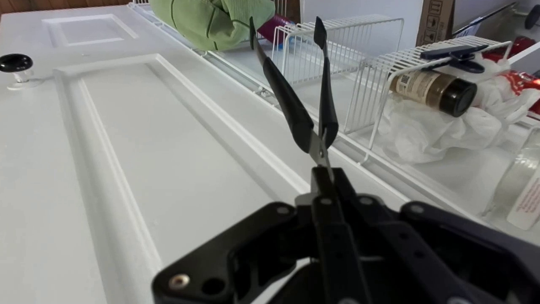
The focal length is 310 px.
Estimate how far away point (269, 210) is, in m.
0.12
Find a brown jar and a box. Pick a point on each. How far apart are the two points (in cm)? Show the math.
Brown jar: pixel (437, 90), depth: about 38.2 cm
Box: pixel (428, 31), depth: about 116.8 cm
Difference in the image plane: about 54.4 cm
Depth difference = 116.8 - 38.2 = 78.6 cm
Straight-line distance = sqrt(difference in the image plane^2 + depth difference^2) = sqrt(54.4^2 + 78.6^2) = 95.6 cm
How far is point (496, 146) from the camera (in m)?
0.45
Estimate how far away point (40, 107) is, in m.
0.51
